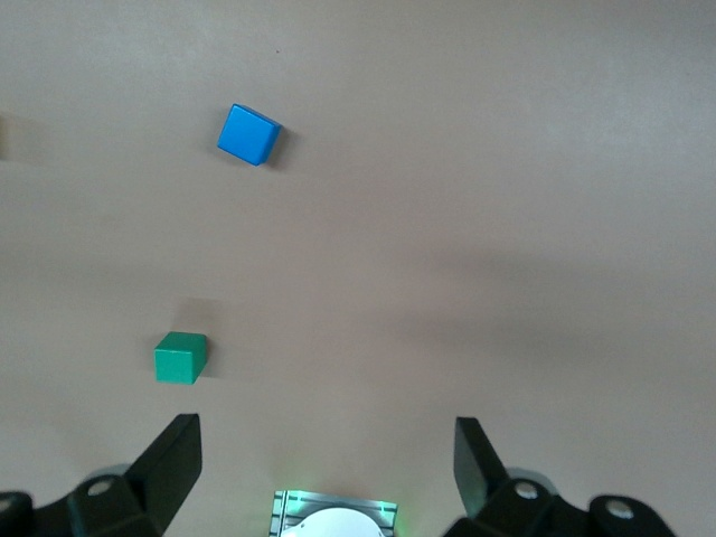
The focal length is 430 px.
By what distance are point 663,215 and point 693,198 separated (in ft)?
0.13

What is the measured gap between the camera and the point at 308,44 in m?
0.49

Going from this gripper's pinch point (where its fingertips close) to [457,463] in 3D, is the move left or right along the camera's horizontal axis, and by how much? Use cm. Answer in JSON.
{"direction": "right", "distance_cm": 4.2}

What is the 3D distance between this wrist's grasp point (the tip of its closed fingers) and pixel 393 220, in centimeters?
41.2

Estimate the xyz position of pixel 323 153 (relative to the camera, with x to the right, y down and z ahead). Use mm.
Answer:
(-45, -141, 525)

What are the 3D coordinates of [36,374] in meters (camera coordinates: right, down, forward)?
(-0.461, 0.148, 0.609)

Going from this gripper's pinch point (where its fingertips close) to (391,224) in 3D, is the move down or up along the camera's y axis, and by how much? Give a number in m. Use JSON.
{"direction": "up", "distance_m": 0.118}

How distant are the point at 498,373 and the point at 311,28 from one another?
0.51 m

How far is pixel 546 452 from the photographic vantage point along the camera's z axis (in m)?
0.67

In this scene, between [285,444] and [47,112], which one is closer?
[47,112]

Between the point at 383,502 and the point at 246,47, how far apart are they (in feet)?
2.26

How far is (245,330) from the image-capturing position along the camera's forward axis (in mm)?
597

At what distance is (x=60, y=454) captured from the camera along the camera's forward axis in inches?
25.77

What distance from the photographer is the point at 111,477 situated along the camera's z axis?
0.11m

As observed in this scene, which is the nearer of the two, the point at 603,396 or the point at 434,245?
the point at 434,245

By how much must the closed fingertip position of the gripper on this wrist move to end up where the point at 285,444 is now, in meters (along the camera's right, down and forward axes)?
(-0.104, 0.207, 0.497)

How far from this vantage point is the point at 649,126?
52.4cm

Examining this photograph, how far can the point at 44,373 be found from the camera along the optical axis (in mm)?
609

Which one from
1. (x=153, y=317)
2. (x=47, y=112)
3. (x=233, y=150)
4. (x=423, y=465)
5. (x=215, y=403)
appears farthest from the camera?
(x=423, y=465)

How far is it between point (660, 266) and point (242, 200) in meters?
0.56

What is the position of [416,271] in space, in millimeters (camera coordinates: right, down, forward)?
(74, 1, 575)

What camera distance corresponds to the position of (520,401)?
642 mm

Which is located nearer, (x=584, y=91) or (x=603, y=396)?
(x=584, y=91)

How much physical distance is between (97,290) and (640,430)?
0.82 metres

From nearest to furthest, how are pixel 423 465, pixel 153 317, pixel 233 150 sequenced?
1. pixel 233 150
2. pixel 153 317
3. pixel 423 465

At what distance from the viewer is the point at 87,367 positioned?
60.8 cm

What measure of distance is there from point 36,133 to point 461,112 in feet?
1.66
